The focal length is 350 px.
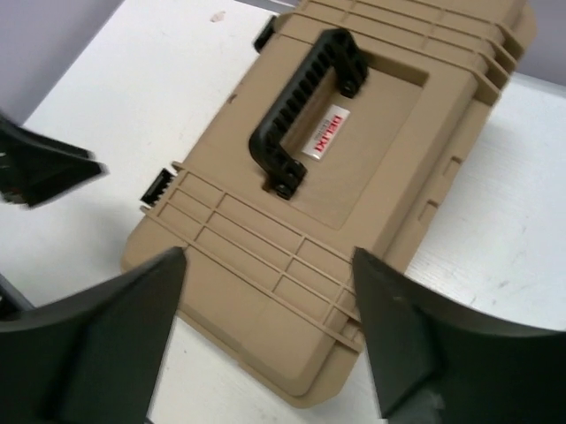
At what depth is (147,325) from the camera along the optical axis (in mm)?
106

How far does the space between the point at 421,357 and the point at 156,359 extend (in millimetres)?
84

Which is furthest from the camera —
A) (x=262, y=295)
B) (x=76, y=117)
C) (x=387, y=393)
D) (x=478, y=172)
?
(x=76, y=117)

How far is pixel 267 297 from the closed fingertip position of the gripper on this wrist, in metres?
0.149

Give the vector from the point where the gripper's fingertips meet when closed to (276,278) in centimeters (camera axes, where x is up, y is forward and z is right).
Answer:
(-3.5, 14.2, 0.1)

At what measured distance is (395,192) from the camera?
11.46 inches

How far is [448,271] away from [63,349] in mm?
476

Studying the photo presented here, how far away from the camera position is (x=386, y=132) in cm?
32.5

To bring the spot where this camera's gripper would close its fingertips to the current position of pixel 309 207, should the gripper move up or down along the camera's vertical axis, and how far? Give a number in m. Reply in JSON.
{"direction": "up", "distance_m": 0.026}

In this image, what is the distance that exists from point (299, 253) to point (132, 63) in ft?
2.144

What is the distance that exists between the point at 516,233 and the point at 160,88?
0.660 meters

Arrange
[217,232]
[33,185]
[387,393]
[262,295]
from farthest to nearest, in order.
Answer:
[33,185] → [217,232] → [262,295] → [387,393]

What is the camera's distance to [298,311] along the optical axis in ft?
0.908

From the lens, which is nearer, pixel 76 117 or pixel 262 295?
pixel 262 295

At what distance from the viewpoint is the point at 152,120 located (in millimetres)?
661

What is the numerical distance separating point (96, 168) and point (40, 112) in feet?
1.677

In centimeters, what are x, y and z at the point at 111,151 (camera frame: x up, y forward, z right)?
(12.6, 65.8, -32.8)

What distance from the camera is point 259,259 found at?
0.981 ft

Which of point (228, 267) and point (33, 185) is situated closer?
point (228, 267)

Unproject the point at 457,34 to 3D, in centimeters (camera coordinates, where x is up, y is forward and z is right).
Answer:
(17.0, 31.9, 16.3)

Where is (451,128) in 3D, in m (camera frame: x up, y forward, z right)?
(0.079, 0.308, 0.150)

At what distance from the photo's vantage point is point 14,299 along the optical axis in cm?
59.6

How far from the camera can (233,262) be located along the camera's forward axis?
1.003 feet

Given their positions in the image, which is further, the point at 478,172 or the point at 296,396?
the point at 478,172

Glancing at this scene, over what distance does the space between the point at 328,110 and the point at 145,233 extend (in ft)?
0.721

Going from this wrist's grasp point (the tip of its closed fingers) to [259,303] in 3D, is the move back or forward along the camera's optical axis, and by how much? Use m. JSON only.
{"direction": "forward", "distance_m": 0.140}

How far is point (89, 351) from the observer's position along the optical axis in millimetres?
75
